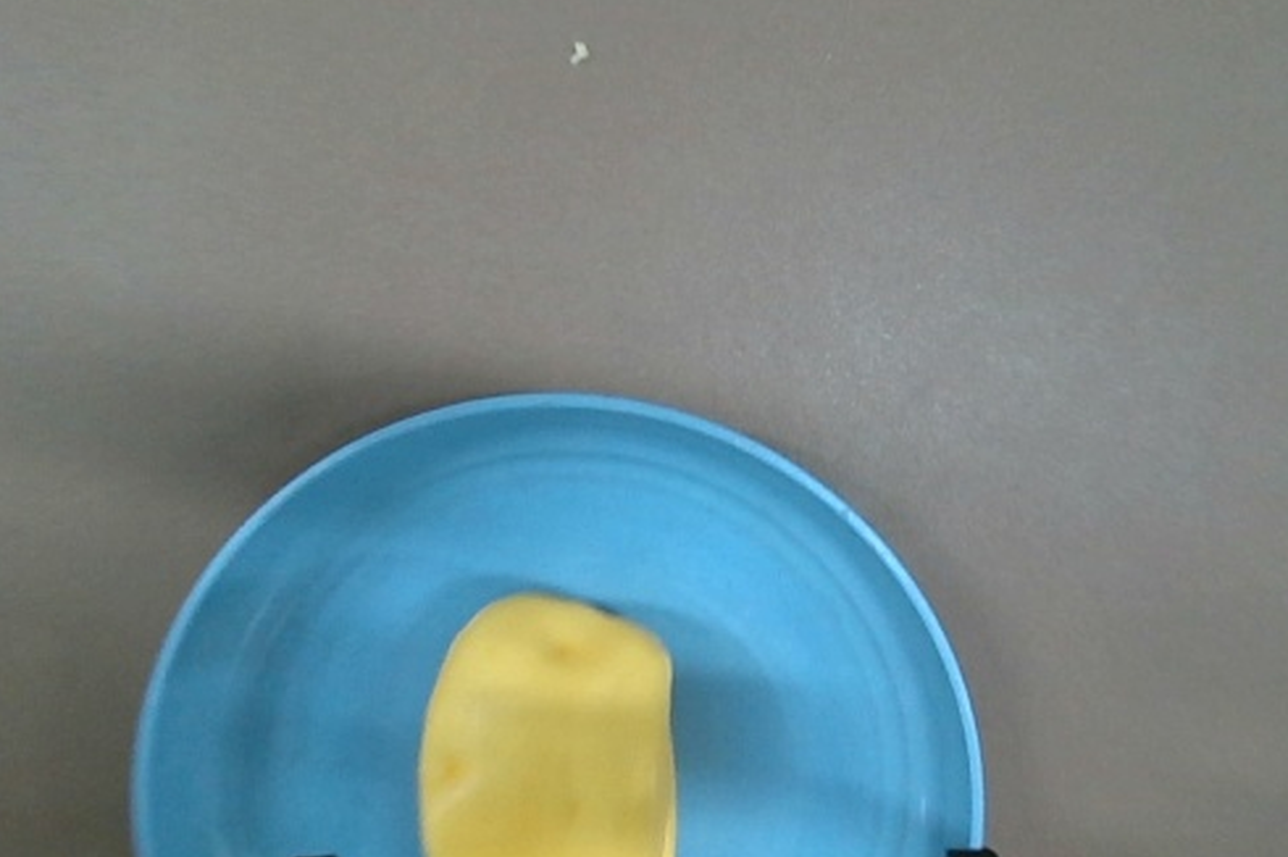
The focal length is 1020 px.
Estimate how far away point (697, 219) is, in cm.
24.4
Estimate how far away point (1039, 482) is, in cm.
25.1
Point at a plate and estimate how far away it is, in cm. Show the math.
Pixel: (826, 753)
Edge pixels: (135, 764), (979, 764)
Size in the image = 979 − 135 = 844 px
Physical size ≈ 19.5 cm
Depth = focal length × physical size / size in the image = 1020 × 19.5 / 844 = 23.6 cm
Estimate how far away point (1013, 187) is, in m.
0.244
